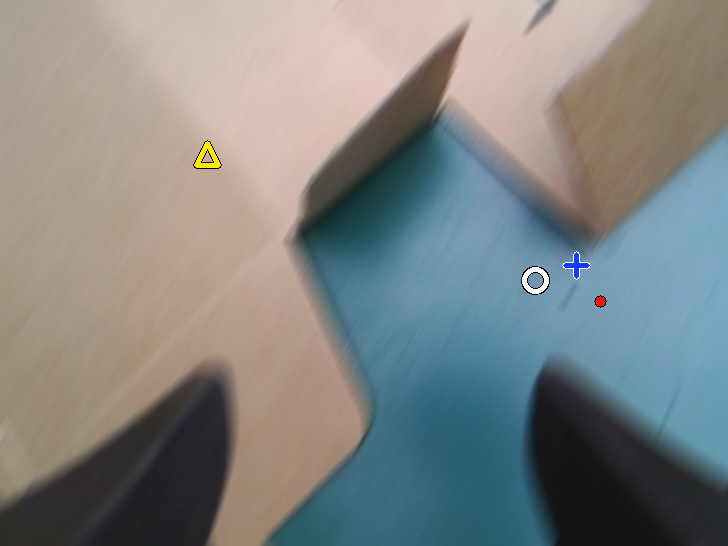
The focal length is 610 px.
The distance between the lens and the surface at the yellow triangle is 32.4 centimeters.
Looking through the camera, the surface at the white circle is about 29.1 centimeters away.
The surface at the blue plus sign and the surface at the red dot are 2.0 centimeters apart.
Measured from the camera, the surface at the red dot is 28.6 centimeters away.
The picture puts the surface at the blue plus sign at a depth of 28.9 centimeters.
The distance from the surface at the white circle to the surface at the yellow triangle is 18.2 centimeters.
